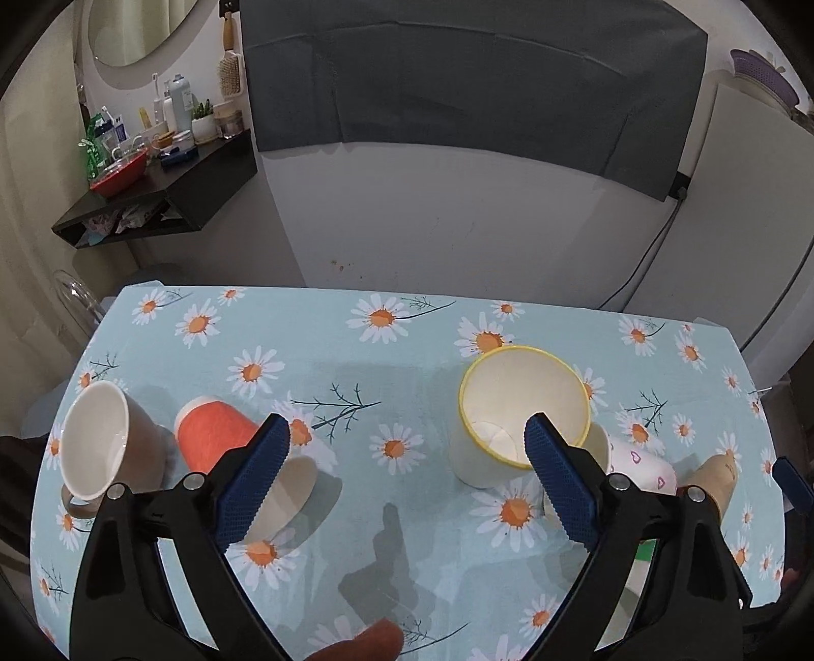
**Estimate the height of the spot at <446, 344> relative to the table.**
0.0 inches.

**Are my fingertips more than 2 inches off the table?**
Yes.

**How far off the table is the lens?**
8.9 inches.

